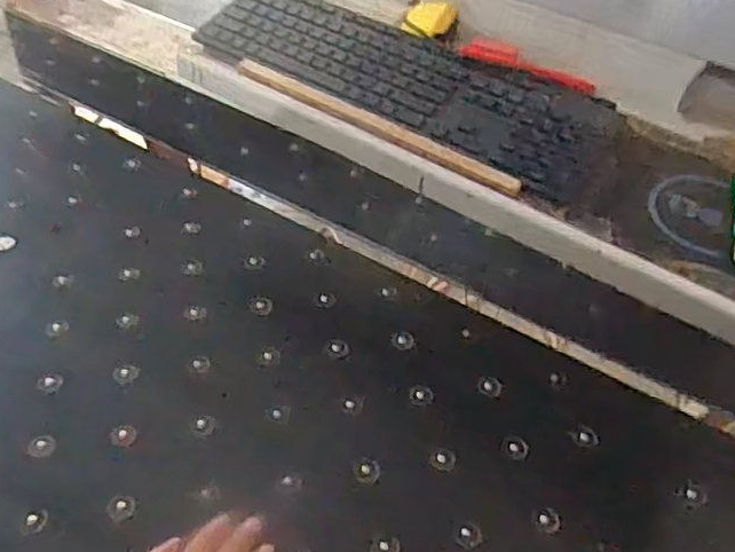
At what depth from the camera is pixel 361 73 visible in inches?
27.70

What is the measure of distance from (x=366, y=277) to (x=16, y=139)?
0.547 metres

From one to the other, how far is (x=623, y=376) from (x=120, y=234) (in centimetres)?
58.4

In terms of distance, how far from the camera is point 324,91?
2.266 feet

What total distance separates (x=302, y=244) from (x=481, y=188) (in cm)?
27.4

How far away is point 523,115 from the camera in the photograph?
0.654 meters

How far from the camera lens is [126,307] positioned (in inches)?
28.84

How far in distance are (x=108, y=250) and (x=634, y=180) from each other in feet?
1.856

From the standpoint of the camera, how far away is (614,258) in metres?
0.569

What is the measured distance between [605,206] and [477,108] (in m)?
0.150

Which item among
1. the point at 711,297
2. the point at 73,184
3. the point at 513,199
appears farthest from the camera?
the point at 73,184

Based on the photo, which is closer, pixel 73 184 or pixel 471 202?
pixel 471 202

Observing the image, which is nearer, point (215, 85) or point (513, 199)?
point (513, 199)

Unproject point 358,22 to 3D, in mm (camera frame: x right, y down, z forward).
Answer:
(-10, -277, 756)

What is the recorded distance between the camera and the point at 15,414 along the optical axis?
633 mm

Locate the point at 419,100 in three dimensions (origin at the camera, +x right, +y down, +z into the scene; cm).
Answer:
(5.0, -17.1, 67.6)

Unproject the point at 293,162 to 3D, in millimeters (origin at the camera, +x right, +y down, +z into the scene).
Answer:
(-99, -153, 928)

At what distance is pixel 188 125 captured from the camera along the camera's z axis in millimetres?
993

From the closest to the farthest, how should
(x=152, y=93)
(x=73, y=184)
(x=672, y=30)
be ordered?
(x=672, y=30) < (x=73, y=184) < (x=152, y=93)

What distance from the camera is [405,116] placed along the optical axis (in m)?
0.665

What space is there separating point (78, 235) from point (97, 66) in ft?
1.242

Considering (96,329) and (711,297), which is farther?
(96,329)

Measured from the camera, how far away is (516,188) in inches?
23.90
